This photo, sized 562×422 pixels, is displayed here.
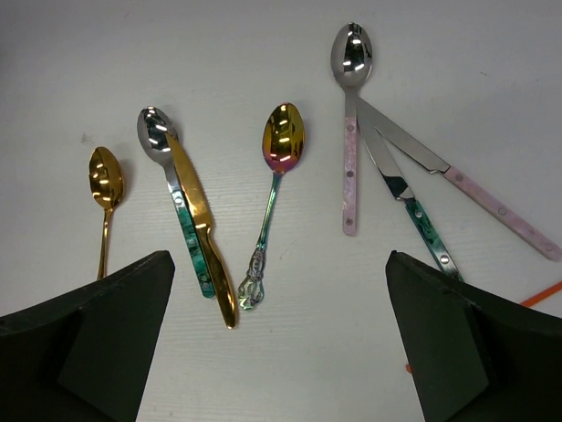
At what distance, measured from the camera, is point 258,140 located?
37.7 centimetres

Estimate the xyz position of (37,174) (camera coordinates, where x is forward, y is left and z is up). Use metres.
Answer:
(0.421, 0.290, 0.043)

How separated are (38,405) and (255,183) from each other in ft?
1.009

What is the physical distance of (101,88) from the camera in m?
0.427

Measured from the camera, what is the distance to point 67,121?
1.403 ft

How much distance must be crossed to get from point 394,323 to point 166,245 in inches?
9.31

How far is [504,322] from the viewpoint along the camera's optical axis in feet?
0.243

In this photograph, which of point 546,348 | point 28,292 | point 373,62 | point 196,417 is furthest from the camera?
point 28,292

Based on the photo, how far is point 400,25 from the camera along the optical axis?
0.372 m

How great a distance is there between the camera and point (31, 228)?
409mm

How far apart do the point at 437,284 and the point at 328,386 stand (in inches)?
10.14

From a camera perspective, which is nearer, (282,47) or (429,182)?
(429,182)

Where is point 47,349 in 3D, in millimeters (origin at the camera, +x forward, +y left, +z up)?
(71, 47, -28)

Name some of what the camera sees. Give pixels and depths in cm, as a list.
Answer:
- gold knife (205, 247): 36.0 cm
- gold spoon (105, 185): 37.4 cm
- pink knife (481, 197): 32.0 cm
- teal-handled spoon (182, 216): 36.6 cm
- iridescent spoon (278, 170): 36.0 cm
- orange-red chopstick (546, 290): 30.3 cm

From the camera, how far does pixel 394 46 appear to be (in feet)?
1.209

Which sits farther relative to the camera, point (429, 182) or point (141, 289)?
point (429, 182)

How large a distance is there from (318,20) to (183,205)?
0.814 feet

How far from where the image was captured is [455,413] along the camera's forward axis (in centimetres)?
9.1
